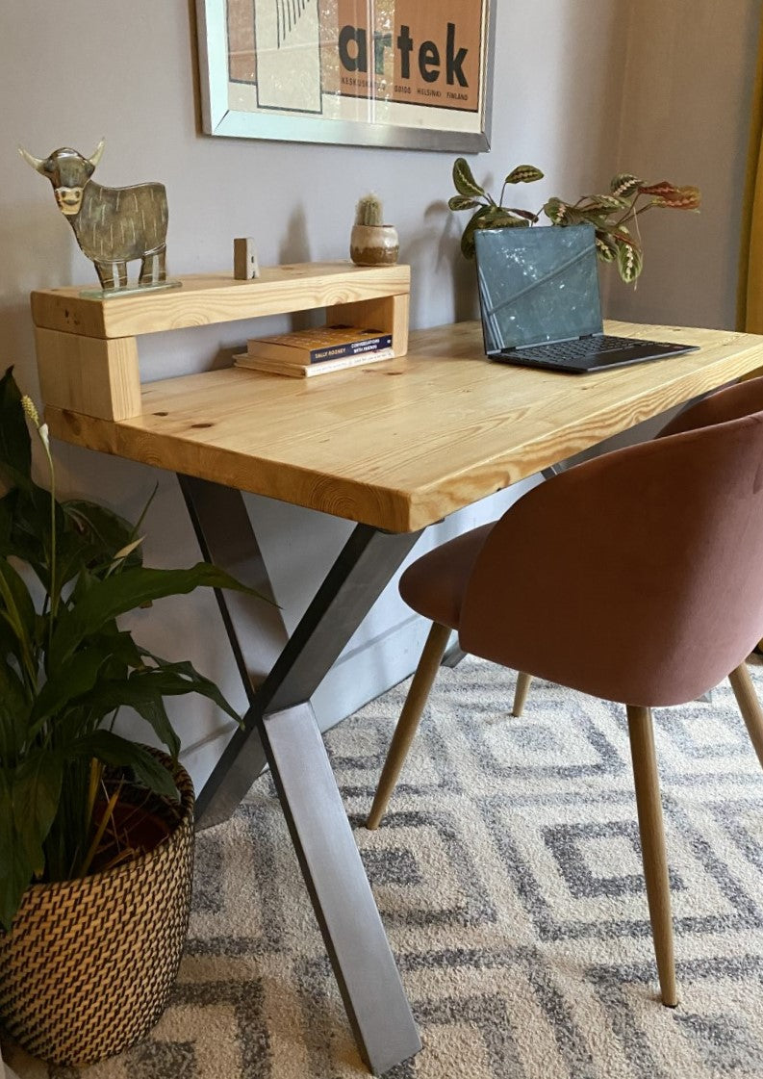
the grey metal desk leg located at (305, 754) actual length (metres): 0.802
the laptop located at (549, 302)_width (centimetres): 34.5
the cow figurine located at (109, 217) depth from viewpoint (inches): 69.8
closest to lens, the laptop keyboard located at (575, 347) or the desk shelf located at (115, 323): desk shelf
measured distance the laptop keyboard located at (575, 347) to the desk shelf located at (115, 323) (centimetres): 86.6
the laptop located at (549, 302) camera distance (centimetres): 234.5
